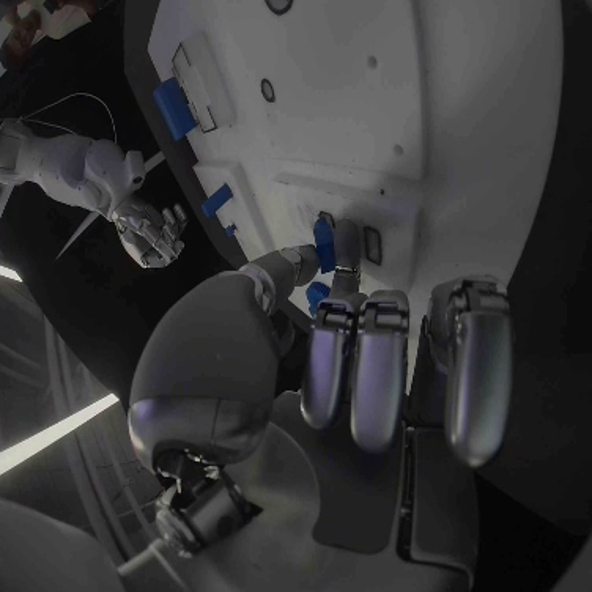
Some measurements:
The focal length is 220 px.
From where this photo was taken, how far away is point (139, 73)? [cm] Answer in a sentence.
The depth of point (139, 73) is 27.9cm.
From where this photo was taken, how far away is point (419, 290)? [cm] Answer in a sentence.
The depth of point (419, 290) is 12.8cm.
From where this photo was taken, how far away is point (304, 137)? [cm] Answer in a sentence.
The depth of point (304, 137) is 11.0cm.
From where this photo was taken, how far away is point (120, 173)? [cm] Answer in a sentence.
The depth of point (120, 173) is 26.0cm.
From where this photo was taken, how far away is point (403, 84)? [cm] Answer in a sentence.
The depth of point (403, 84) is 5.6cm.
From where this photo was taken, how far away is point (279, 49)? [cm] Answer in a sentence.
The depth of point (279, 49) is 7.9cm.
